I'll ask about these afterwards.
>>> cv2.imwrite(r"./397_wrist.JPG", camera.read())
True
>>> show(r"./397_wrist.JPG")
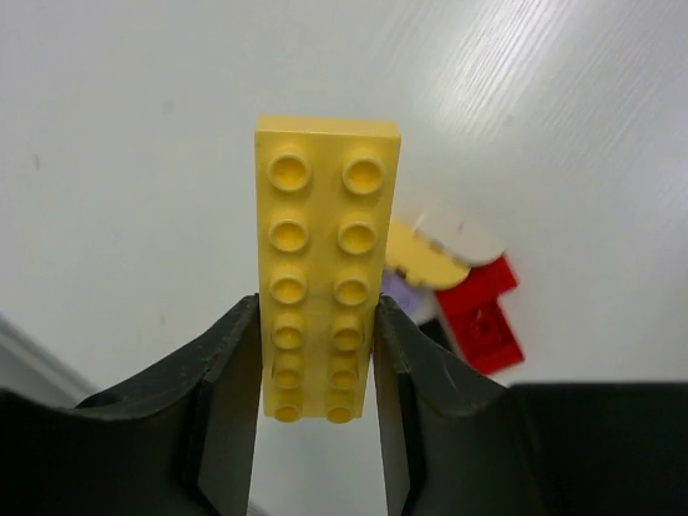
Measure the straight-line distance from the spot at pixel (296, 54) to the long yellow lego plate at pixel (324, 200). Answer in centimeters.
Roughly 23.2 cm.

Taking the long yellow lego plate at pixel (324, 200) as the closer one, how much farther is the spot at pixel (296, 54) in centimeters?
Something like 19.9 cm.

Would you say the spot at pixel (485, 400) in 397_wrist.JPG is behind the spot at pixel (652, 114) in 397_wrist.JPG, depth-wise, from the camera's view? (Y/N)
N

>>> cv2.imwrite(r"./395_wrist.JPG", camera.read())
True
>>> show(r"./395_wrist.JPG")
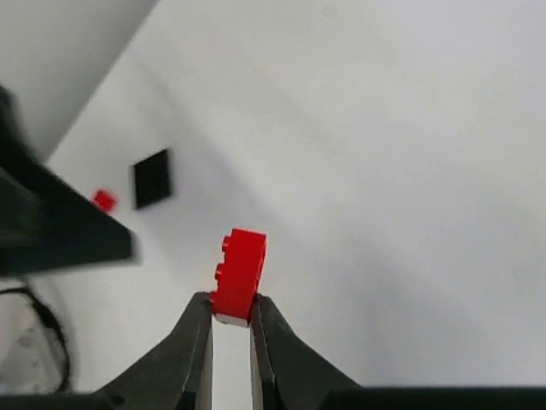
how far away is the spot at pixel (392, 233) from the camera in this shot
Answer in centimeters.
Looks like 33.4 cm.

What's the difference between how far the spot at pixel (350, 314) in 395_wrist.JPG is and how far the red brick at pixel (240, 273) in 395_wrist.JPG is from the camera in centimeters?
It's 20.2 cm farther away.

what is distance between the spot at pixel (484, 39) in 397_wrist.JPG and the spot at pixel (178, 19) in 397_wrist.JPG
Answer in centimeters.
I'd say 19.9 cm.

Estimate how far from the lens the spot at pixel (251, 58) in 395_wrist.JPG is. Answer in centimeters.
Depth: 44.0 cm.

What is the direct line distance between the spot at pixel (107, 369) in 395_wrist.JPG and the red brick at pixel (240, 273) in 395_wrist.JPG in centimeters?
It comes to 36.5 cm.

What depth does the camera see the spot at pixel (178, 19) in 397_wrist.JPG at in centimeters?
I'd estimate 32.0 cm.

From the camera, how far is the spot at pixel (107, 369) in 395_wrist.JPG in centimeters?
It's about 44.2 cm away.

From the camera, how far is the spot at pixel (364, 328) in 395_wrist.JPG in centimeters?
I'd say 32.8 cm.

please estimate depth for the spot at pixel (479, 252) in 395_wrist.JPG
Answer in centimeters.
It's about 30.4 cm away.

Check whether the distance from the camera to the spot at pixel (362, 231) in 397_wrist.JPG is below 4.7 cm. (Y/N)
N

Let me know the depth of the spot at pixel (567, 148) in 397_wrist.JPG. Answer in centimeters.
28.6 cm from the camera.

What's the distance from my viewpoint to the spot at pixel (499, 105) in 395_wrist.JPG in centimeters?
The depth is 32.0 cm.

